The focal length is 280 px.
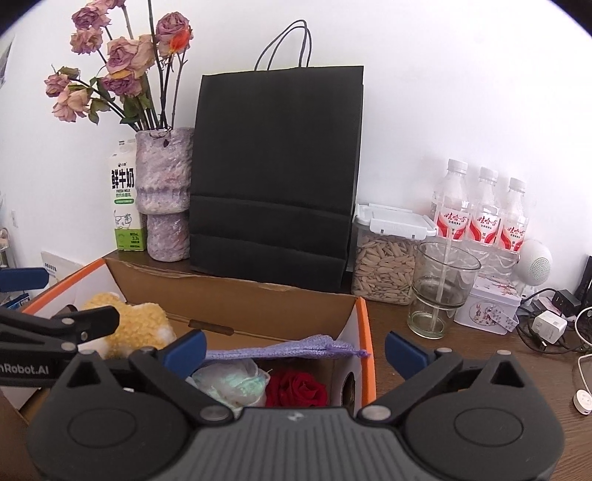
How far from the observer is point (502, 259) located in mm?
365

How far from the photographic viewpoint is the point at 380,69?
1.136ft

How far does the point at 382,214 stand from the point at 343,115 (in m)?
0.151

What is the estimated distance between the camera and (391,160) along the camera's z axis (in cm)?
40.7

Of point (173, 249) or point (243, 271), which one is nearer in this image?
point (243, 271)

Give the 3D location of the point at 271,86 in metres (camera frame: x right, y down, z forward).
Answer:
(-0.035, -0.247, 0.317)

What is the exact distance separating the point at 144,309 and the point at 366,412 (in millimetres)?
225

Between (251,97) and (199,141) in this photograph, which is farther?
(199,141)

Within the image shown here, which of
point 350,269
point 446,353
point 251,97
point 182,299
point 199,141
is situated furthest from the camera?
point 350,269

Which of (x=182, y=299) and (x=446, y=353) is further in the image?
(x=182, y=299)

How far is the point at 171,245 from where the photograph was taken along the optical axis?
457 mm

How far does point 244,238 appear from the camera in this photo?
40.4 cm

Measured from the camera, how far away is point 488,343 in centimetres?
30.2

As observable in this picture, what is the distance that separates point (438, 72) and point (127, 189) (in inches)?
23.71

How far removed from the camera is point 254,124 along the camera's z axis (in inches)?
13.39

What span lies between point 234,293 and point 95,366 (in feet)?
0.720

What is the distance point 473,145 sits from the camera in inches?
13.98

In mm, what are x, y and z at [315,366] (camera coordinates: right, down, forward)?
(19, 101, 267)

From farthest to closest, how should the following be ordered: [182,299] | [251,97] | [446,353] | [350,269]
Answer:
1. [350,269]
2. [251,97]
3. [182,299]
4. [446,353]

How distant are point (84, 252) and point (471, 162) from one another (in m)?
1.042

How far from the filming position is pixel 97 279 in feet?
0.923

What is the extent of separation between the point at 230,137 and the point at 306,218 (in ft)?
0.532

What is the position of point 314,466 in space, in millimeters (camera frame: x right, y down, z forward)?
(3, 36, 40)
